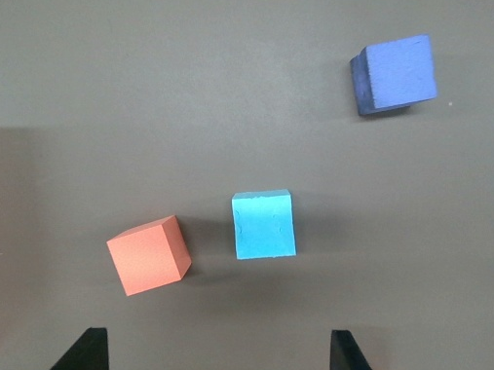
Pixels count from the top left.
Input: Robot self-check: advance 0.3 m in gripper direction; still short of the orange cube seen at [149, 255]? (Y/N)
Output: N
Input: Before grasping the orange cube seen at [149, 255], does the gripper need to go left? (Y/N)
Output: Y
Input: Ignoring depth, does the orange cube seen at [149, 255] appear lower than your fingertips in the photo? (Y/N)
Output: N
